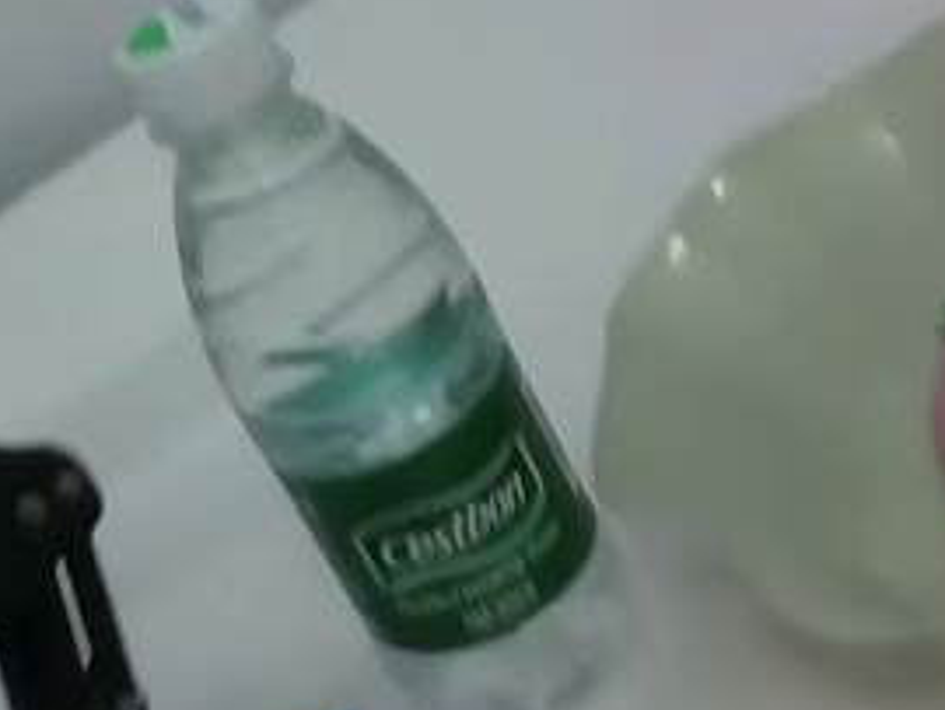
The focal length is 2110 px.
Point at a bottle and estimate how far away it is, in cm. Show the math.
Position in the image: (383, 410)
Edge pixels: (159, 8), (569, 704)
Apparent size = sqrt((569 - 159)^2 + (704 - 8)^2) = 808 px
Actual size: about 18.1 cm
Depth = focal length * actual size / apparent size = 2110 * 18.1 / 808 = 47.3 cm
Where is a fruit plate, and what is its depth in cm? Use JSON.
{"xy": [782, 424], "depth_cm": 48.8}
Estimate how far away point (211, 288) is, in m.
0.442
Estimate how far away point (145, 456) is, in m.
0.662
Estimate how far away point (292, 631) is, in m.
0.553
